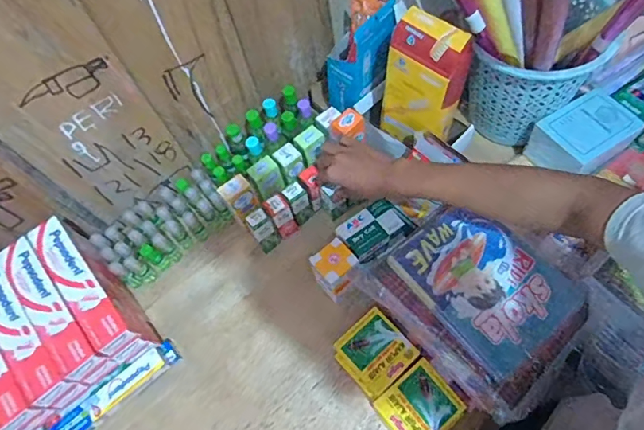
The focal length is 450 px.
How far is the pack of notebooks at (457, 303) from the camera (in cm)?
61.3
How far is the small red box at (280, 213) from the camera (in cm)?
74.0
